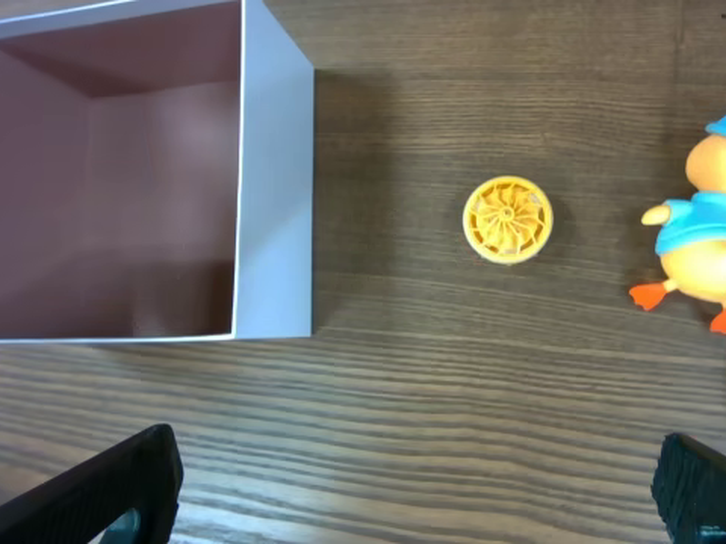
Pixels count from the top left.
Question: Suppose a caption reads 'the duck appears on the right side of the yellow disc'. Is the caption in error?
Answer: No

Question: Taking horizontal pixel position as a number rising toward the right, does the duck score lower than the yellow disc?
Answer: No

